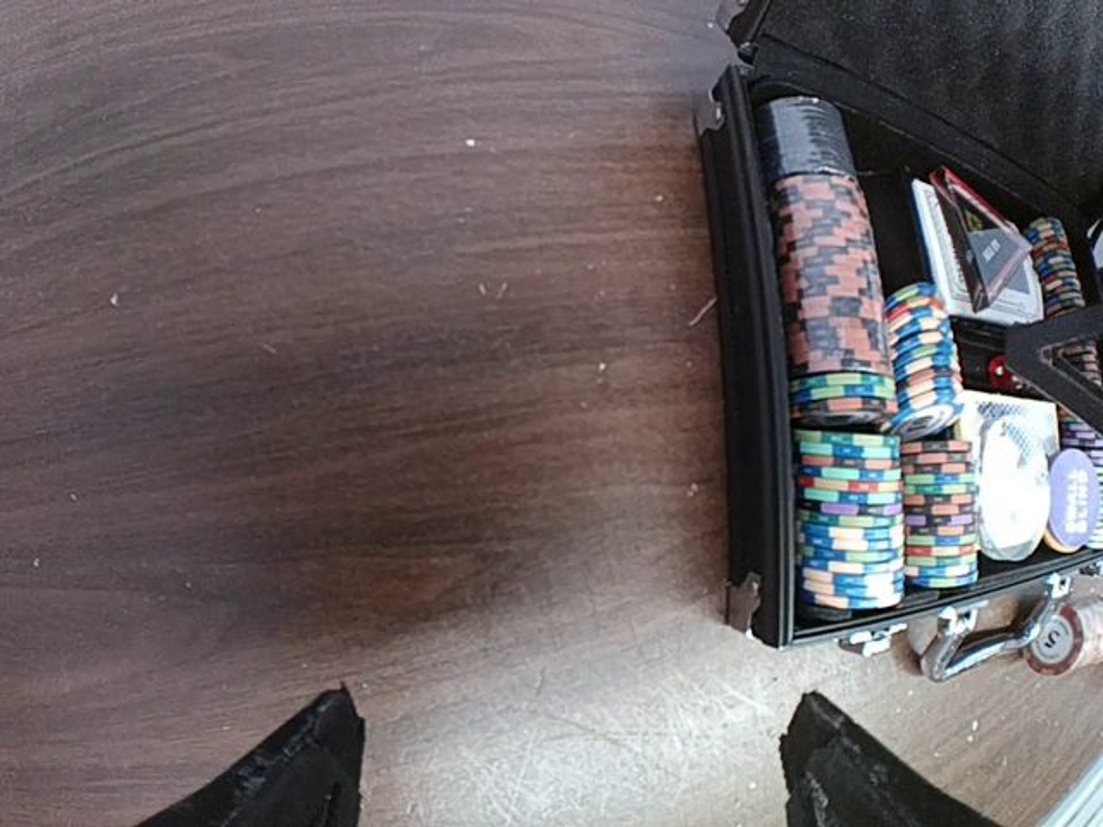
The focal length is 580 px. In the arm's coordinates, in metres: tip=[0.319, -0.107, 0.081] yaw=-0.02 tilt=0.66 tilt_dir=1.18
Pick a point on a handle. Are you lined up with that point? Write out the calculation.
Handle: at (978, 645)
Spot straight below the gripper: (504, 652)
Offset right in the image: about 0.216 m
Offset up in the image: about -0.023 m
Image right, in the arm's axes = (cos(yaw), sin(yaw)) = (cos(-0.02), sin(-0.02)) = (1.000, -0.020)
Image up, in the arm's axes = (-sin(yaw), cos(yaw)) = (0.020, 1.000)
Move = offset right * image right + offset up * image up = 0.216 * (1.000, -0.020) + (-0.023) * (0.020, 1.000) = (0.216, -0.027) m
Goal = tip + move = (0.319, -0.107) + (0.216, -0.027) = (0.535, -0.134) m
Length of the move = sqrt(0.216^2 + (-0.027)^2) = 0.218 m
Lined up (within 0.02 m)? 0.218 >= 0.02, so no
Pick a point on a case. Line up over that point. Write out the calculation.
Case: at (936, 85)
Spot straight below the gripper: (504, 652)
Offset right in the image: about 0.176 m
Offset up in the image: about 0.227 m
Image right, in the arm's axes = (cos(yaw), sin(yaw)) = (cos(-0.02), sin(-0.02)) = (1.000, -0.020)
Image up, in the arm's axes = (-sin(yaw), cos(yaw)) = (0.020, 1.000)
Move = offset right * image right + offset up * image up = 0.176 * (1.000, -0.020) + 0.227 * (0.020, 1.000) = (0.181, 0.223) m
Goal = tip + move = (0.319, -0.107) + (0.181, 0.223) = (0.500, 0.116) m
Length of the move = sqrt(0.181^2 + 0.223^2) = 0.287 m
Lined up already (within 0.02 m)? 0.287 >= 0.02, so no
